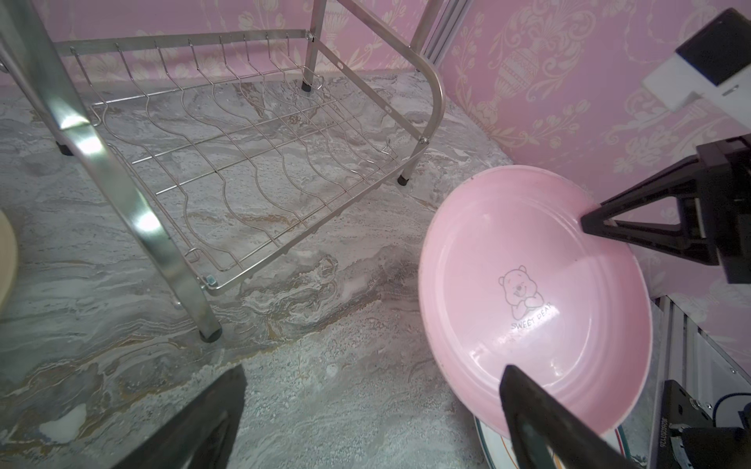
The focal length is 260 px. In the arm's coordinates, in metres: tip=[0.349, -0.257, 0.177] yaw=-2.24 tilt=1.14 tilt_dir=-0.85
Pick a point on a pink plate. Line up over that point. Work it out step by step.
Pink plate: pixel (533, 292)
Going straight down, the gripper lands at: (298, 415)
Gap right in the picture ~ 0.172 m
Gap up in the picture ~ 0.080 m
Picture right, in the arm's axes = (cos(yaw), sin(yaw)) = (cos(-2.24), sin(-2.24)) = (-0.620, -0.784)
Picture up, in the arm's axes = (-sin(yaw), cos(yaw)) = (0.784, -0.620)
Move = gap right * picture right + gap up * picture up = 0.172 * (-0.620, -0.784) + 0.080 * (0.784, -0.620) = (-0.044, -0.184) m
Target = tip + move = (0.349, -0.257) + (-0.044, -0.184) = (0.305, -0.441) m
Distance to move = sqrt((-0.044)**2 + (-0.184)**2) = 0.189 m
Lined up already (within 0.02 m)? 0.189 >= 0.02, so no
